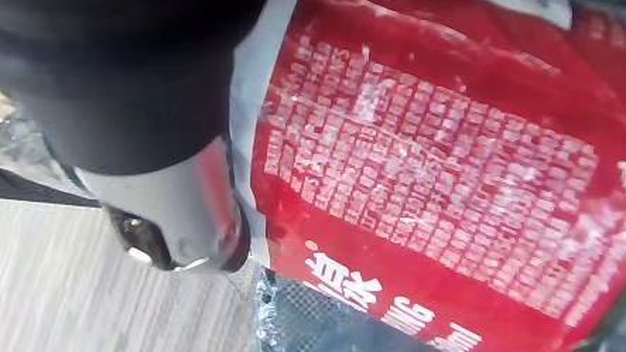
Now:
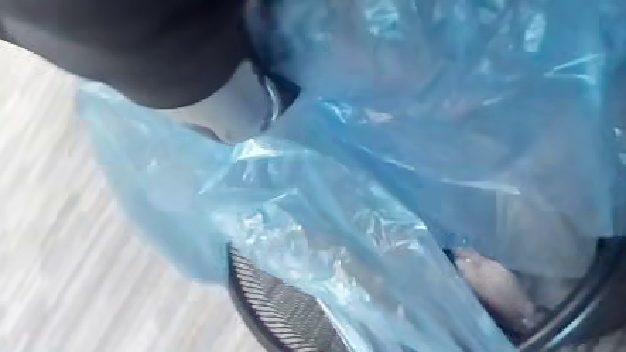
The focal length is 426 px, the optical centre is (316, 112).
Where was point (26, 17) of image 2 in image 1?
on the gripper
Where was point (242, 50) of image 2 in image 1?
on the gripper
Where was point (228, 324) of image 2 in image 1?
out of view
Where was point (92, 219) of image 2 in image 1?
out of view
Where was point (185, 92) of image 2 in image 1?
on the gripper
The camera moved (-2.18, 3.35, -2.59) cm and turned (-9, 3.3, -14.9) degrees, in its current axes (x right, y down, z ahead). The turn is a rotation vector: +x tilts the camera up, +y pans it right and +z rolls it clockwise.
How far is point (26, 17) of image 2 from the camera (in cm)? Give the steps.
In image 1: it moves with the camera, so can't triangulate
Depth by eye ≈ 5.1 cm
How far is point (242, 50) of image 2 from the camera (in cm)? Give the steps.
In image 1: it moves with the camera, so can't triangulate
Depth by eye ≈ 7.3 cm
